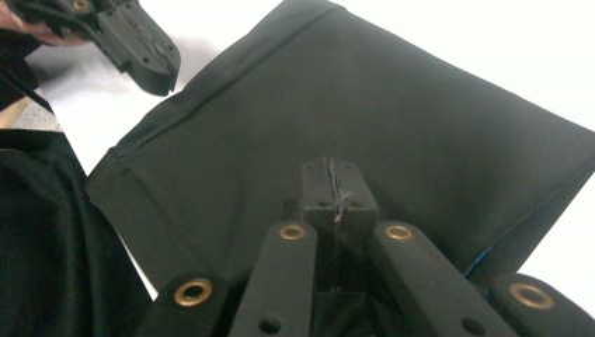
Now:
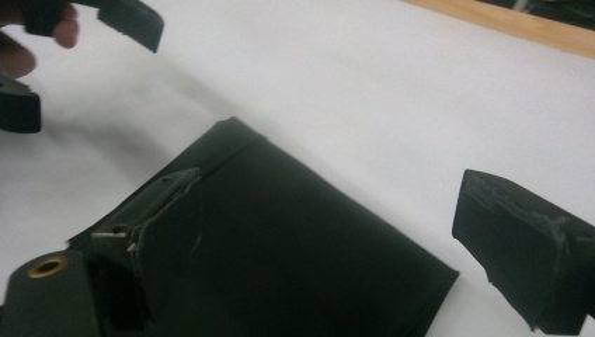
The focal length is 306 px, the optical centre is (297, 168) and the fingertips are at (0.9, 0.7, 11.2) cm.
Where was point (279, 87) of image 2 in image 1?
out of view
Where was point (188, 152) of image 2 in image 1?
[257, 28]
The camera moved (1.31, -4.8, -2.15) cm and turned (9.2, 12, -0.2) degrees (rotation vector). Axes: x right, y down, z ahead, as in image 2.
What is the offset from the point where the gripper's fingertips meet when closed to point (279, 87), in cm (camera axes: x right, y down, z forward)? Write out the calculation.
Same point in image 1: out of view, so can't triangulate
Estimated depth ≈ 30.9 cm
Right of the camera = (x - centre x) * depth / focal length = (279 - 297) * 30.9 / 306 = -1.8 cm
Down from the camera = (y - centre y) * depth / focal length = (87 - 168) * 30.9 / 306 = -8.2 cm
Offset = (right, down, depth) - fingertips = (-1.8, -8.2, 30.9) - (0.9, 0.7, 11.2) = (-2.7, -8.9, 19.7) cm
Between the fingers? no
